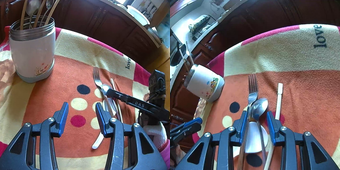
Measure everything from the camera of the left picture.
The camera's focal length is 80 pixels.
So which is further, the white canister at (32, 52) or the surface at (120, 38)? the surface at (120, 38)
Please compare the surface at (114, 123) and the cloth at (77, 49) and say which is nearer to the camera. the surface at (114, 123)
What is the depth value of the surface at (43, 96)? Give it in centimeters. about 16.3 centimeters
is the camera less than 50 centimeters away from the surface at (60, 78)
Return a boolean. true
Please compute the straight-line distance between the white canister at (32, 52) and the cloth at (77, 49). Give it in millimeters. about 163 millimeters
